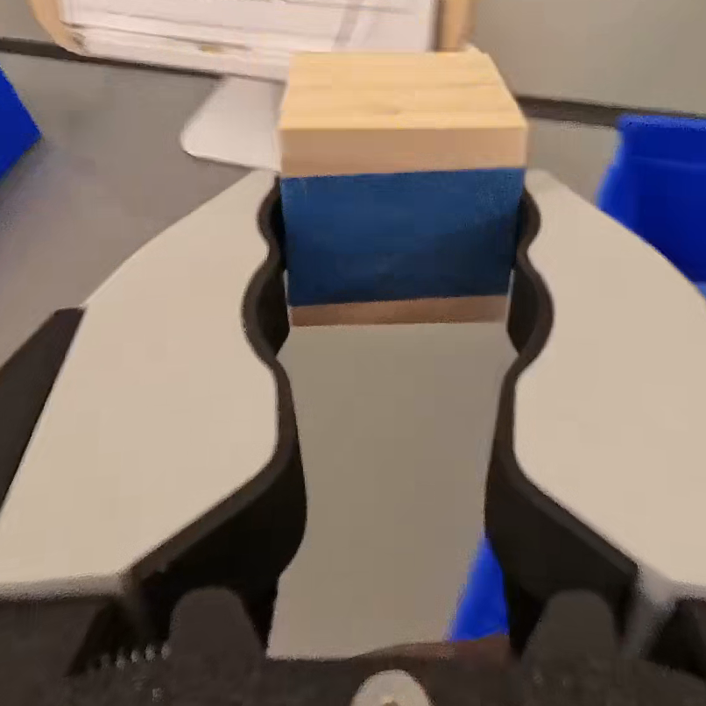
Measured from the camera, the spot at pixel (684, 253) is 38.5 cm away.
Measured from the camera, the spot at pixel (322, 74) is 12.0 cm away.
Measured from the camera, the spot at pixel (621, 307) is 9.1 cm away.
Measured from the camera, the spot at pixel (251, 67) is 38.9 cm away.
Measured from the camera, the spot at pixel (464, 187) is 10.9 cm away.
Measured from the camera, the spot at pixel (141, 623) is 7.0 cm away.
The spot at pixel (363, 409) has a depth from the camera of 41.5 cm.
